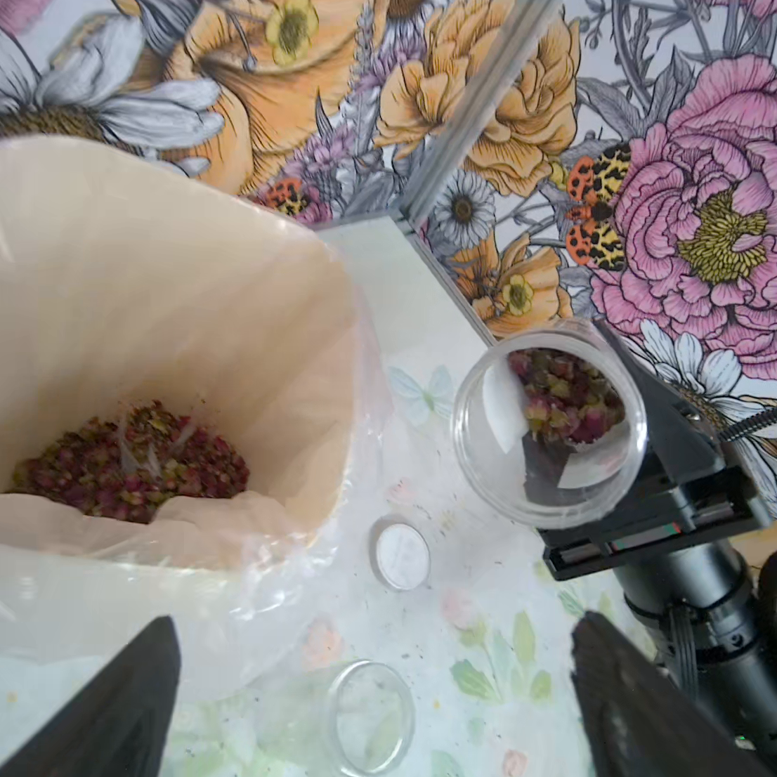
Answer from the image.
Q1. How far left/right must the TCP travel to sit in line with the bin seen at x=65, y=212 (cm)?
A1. 18.3 cm left, more or less.

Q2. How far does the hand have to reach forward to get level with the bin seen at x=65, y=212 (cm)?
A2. Roughly 22.3 cm ahead of the tips.

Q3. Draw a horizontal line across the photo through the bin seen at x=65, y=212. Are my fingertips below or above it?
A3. The fingertips appear below the bin seen at x=65, y=212 in the photo.

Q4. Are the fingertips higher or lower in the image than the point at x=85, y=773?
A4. The fingertips are higher in the image.

